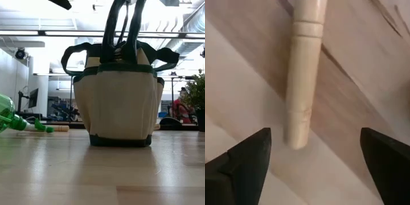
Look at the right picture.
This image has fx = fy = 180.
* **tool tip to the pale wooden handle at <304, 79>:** 3 centimetres
